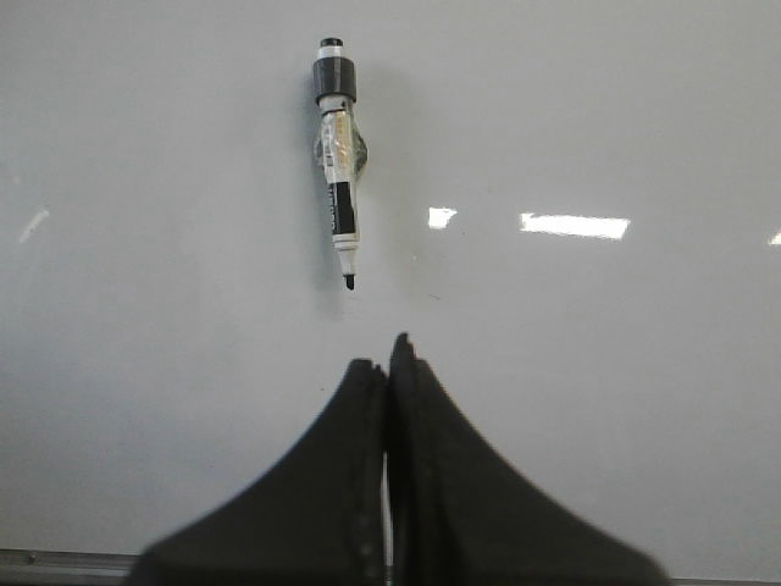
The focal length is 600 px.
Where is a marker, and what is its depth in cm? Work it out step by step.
Pixel: (338, 159)
Edges: (324, 40), (356, 248)
Span in the image = sqrt((356 - 324)^2 + (248 - 40)^2) = 210 px
Actual span ≈ 11.5 cm
Depth = focal length * actual span / span in the image = 600 * 11.5 / 210 = 32.9 cm
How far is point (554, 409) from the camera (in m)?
0.35
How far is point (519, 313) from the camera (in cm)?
35.5
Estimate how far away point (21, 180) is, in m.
0.35
